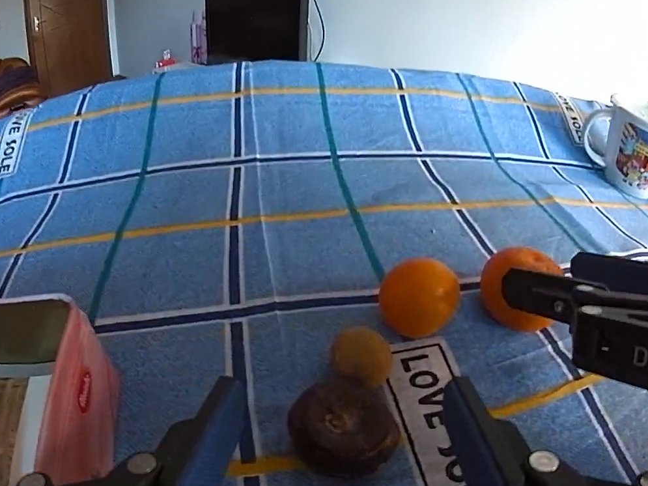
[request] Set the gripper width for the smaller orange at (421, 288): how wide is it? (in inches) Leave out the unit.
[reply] 1.5
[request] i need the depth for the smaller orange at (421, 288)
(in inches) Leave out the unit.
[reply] 6.8
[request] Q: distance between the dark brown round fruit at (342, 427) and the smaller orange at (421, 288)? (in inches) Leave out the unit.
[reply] 2.9
